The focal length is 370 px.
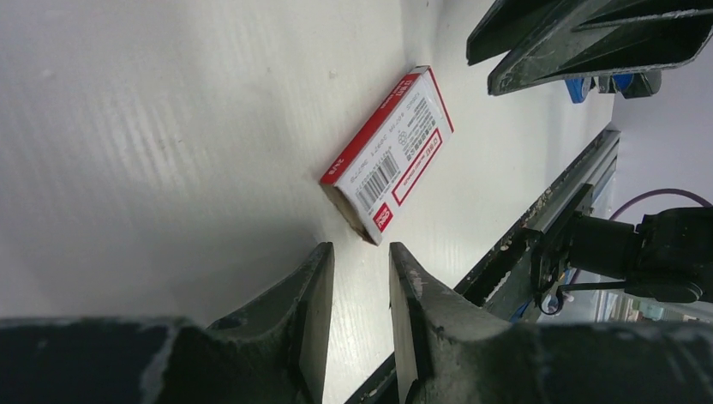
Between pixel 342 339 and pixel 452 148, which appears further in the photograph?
pixel 452 148

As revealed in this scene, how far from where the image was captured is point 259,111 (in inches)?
4.71

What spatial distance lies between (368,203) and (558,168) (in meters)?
0.317

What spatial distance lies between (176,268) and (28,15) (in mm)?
68

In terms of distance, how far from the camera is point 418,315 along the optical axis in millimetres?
77

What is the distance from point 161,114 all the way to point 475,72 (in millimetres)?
178

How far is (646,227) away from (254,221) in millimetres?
424

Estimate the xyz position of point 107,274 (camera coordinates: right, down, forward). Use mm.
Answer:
(-64, 19, 96)

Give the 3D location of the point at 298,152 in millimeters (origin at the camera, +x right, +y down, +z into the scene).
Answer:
(-21, -18, 134)

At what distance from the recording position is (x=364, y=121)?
15.6cm

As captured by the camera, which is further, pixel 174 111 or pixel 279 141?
pixel 279 141

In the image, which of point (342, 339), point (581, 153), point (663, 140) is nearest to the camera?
point (342, 339)

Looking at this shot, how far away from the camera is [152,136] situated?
98mm

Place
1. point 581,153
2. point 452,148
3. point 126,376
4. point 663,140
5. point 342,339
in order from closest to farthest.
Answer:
point 126,376 < point 342,339 < point 452,148 < point 581,153 < point 663,140

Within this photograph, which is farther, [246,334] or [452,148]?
[452,148]

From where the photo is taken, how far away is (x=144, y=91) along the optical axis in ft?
0.311

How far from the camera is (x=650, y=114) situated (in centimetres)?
57.6

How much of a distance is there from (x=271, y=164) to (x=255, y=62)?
3.3cm

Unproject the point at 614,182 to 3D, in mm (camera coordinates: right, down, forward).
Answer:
(466, -36, 652)

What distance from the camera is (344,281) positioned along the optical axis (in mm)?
165

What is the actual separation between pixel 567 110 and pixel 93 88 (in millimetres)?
400

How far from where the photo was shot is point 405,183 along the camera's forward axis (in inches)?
6.51

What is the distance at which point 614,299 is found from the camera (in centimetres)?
97.3
